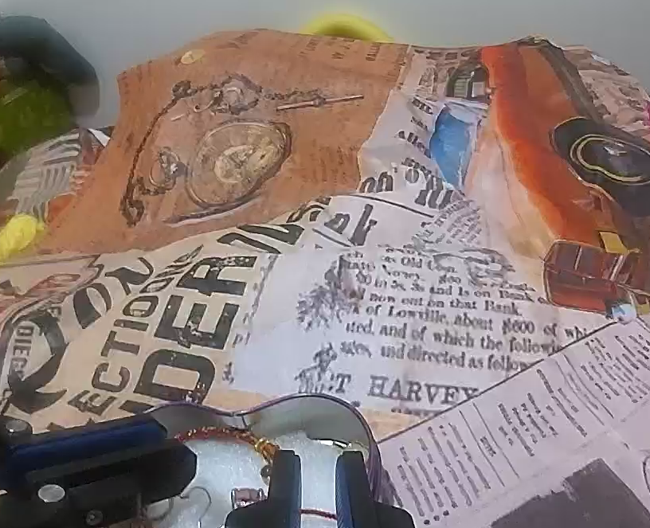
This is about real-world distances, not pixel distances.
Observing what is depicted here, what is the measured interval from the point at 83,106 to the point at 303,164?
1531 mm

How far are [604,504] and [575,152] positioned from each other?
0.457m

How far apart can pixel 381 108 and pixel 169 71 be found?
0.299 meters

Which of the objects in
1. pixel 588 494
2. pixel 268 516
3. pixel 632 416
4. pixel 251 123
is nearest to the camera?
pixel 268 516

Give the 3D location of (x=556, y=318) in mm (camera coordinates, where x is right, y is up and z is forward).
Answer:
(112, -23, 219)

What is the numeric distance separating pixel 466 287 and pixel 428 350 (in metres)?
0.047

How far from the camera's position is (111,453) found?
0.402 feet

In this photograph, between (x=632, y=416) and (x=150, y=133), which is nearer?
(x=632, y=416)

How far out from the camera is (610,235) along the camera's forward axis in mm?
428

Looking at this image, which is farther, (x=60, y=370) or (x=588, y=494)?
(x=60, y=370)

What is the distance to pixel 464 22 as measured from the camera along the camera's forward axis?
118.7cm

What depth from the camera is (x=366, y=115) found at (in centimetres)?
51.1

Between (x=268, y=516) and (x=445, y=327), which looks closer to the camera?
(x=268, y=516)

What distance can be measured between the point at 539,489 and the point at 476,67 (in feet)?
2.079

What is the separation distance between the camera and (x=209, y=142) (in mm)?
559

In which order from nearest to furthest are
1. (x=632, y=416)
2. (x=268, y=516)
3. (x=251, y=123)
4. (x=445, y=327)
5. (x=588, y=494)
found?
(x=268, y=516) → (x=588, y=494) → (x=632, y=416) → (x=445, y=327) → (x=251, y=123)

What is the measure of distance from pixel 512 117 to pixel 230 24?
1.076 meters

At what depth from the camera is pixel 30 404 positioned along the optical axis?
0.218 meters

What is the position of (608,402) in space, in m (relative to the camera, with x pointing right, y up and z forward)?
(0.123, -0.054, 0.180)

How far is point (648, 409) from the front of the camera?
0.555 feet

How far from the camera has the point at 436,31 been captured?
4.021ft

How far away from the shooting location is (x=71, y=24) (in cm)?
140.9

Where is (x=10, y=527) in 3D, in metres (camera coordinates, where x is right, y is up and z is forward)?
(-0.069, -0.055, 0.080)
